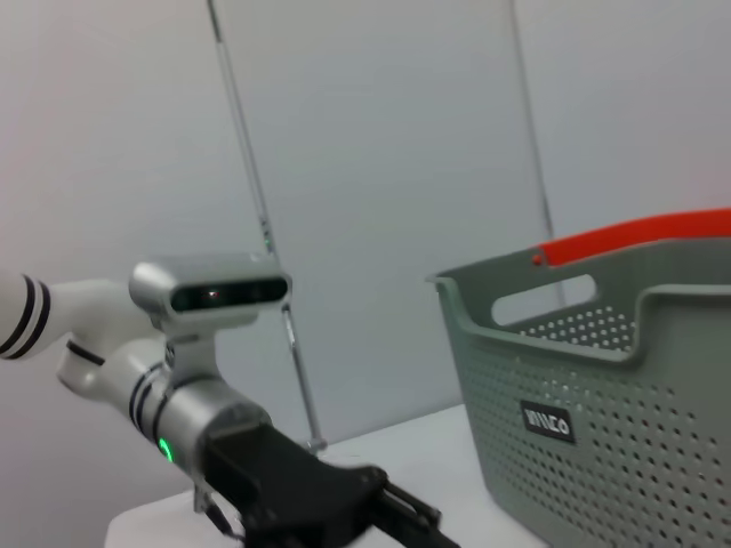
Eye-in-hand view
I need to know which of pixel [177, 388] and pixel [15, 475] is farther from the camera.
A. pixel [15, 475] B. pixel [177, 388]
A
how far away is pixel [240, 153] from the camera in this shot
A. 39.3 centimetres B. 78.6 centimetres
B
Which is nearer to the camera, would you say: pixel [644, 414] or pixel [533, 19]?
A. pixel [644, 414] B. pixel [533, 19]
A
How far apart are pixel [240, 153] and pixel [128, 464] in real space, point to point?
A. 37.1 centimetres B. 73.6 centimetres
A
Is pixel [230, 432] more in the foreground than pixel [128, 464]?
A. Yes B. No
A
